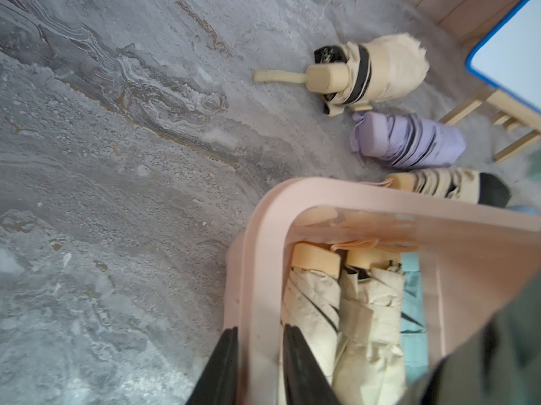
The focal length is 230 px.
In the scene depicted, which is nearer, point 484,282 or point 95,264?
point 95,264

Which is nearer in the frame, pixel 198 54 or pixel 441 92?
pixel 198 54

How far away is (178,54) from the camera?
22.5 centimetres

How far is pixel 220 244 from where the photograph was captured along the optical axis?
0.216 metres

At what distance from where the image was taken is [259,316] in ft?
0.261

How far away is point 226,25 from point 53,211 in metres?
0.237

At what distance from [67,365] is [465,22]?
0.739 meters

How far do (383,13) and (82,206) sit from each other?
0.465 m

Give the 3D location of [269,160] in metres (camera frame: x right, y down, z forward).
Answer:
(-0.001, -0.042, 0.249)

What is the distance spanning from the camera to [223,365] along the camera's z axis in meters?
0.068

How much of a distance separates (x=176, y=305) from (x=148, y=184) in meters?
0.103

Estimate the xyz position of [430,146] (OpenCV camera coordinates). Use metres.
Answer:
(0.204, -0.066, 0.300)

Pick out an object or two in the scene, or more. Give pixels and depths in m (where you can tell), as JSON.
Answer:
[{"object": "lilac umbrella", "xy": [409, 142], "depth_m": 0.289}, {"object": "pale blue umbrella", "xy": [413, 315]}]

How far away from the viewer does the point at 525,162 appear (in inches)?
18.81

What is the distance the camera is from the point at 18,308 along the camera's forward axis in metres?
0.153

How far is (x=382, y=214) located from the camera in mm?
117

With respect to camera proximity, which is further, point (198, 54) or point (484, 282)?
point (198, 54)

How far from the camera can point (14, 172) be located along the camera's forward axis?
0.162 metres
